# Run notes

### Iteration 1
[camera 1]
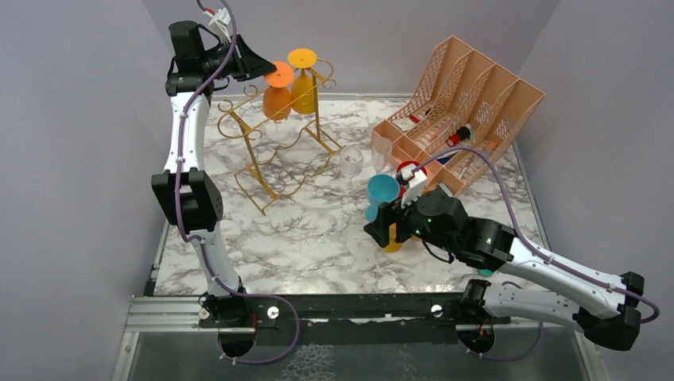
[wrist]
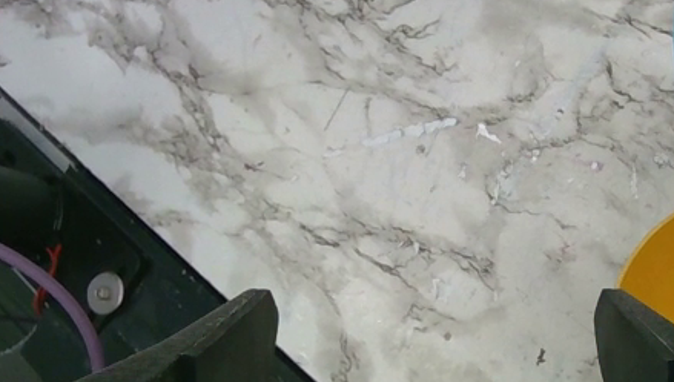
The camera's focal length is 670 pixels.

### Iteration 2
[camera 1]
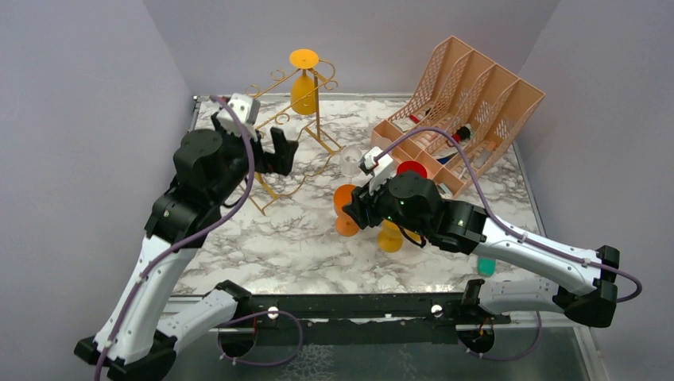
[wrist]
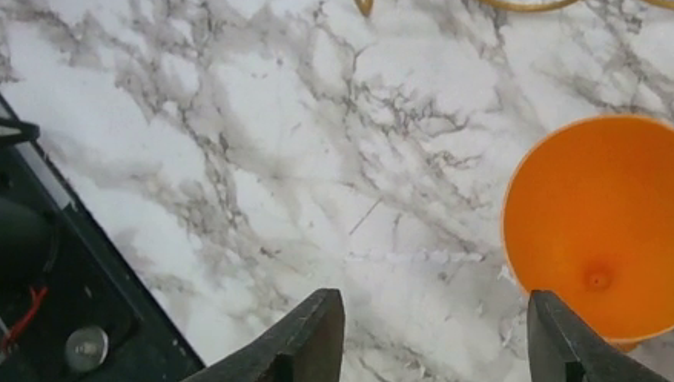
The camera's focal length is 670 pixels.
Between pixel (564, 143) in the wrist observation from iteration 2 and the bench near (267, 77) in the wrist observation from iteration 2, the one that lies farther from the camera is the bench near (267, 77) in the wrist observation from iteration 2.
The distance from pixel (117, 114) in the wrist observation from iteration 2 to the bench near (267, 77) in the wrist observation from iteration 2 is 116 mm.
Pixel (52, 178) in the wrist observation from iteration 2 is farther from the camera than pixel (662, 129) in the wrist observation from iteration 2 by 288 mm.
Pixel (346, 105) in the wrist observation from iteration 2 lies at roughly 464 mm from the camera.
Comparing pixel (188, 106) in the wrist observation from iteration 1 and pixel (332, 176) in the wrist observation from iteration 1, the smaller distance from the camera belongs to pixel (332, 176) in the wrist observation from iteration 1.
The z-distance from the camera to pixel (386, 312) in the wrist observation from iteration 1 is 383 mm.
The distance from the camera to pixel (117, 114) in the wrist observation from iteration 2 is 522 mm.
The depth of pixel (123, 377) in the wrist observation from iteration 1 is 101 mm.
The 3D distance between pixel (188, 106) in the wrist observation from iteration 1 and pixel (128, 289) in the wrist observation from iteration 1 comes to 129 mm.
